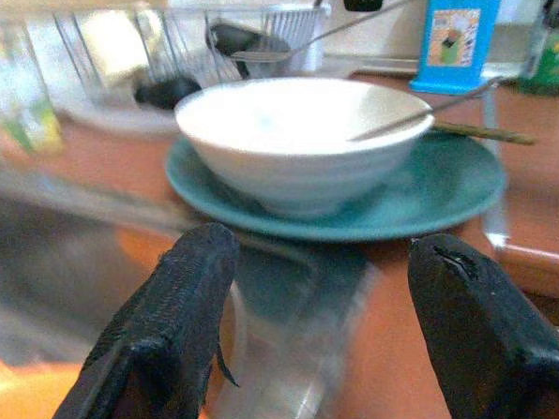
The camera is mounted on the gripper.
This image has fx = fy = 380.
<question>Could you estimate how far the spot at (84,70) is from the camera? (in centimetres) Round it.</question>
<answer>50 cm</answer>
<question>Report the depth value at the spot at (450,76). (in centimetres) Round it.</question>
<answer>57 cm</answer>
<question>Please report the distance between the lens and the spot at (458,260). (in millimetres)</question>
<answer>78 mm</answer>
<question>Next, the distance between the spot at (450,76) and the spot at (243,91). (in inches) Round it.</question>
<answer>16 in</answer>
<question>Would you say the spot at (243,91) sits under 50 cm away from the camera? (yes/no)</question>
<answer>yes</answer>
